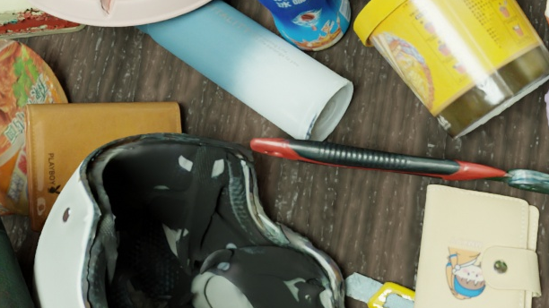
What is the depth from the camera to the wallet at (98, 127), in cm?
67.9
